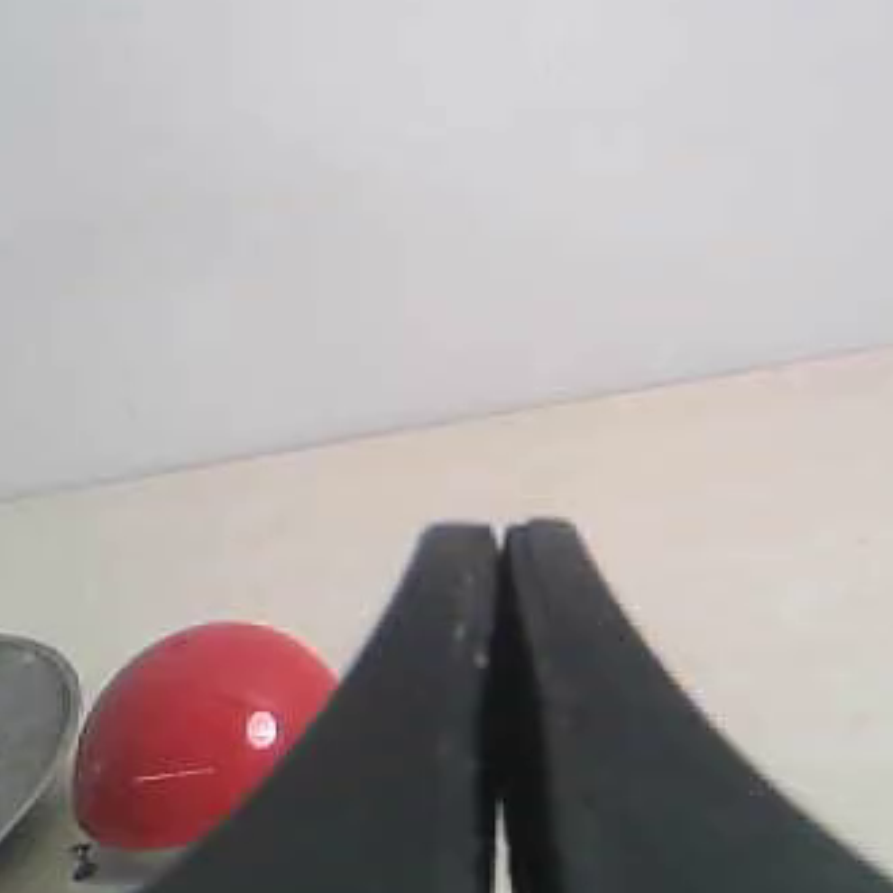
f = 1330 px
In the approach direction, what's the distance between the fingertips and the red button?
23.2 centimeters
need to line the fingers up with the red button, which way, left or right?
left
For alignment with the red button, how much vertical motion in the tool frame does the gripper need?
20.9 centimeters down
